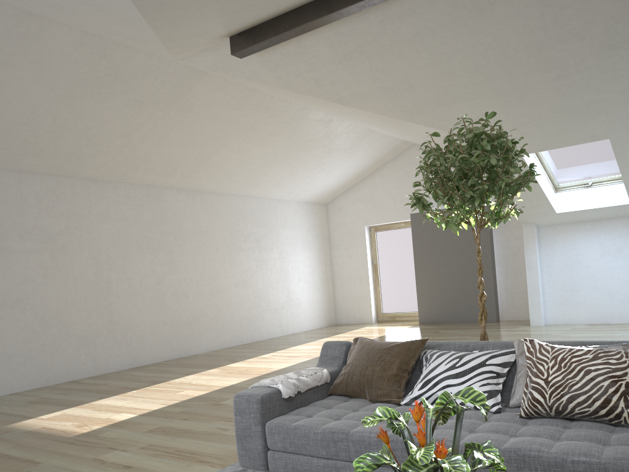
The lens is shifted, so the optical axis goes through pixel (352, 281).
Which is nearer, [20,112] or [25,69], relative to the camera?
[25,69]

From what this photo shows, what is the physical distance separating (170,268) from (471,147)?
6.73m

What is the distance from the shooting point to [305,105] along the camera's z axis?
798cm

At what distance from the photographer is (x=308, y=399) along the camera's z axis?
3077 millimetres

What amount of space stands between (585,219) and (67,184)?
771 cm

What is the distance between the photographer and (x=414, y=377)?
10.1 ft

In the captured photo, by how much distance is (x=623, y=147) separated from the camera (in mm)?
6718

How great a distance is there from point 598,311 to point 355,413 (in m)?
7.13

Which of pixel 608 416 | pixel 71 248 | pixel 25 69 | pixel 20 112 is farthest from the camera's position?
pixel 71 248

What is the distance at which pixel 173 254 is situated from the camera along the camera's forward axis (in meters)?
8.86

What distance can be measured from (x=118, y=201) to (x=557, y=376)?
7.38 m

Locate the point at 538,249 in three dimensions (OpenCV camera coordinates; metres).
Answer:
(3.11, -0.53, 9.12)

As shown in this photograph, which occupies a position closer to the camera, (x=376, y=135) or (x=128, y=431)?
(x=128, y=431)

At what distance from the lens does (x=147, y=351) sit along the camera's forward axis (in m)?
8.35

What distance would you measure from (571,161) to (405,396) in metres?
6.06

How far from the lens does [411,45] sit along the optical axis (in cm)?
549

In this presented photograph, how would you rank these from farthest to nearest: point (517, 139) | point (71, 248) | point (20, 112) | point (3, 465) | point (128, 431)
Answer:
point (71, 248)
point (517, 139)
point (20, 112)
point (128, 431)
point (3, 465)

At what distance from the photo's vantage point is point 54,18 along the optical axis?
16.1 ft

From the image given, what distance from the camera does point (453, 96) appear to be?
6186 millimetres

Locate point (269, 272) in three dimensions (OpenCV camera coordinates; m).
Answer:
(-1.64, -0.17, 10.76)

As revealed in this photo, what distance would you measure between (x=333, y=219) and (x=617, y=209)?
6.13m

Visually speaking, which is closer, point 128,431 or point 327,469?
point 327,469

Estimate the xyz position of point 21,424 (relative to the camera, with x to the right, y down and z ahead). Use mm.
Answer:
(-3008, 1305, 4954)
